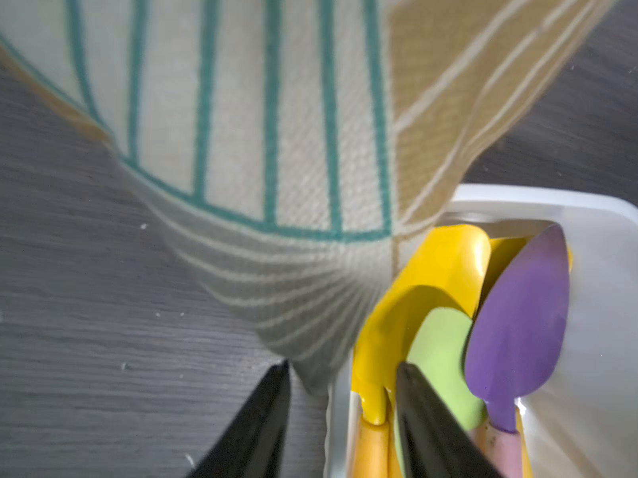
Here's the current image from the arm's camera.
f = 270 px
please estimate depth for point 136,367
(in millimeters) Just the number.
138
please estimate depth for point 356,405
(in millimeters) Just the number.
148
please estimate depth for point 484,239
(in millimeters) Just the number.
127
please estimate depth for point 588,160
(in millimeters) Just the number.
181
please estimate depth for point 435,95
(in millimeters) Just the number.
46
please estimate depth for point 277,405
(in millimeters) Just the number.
80
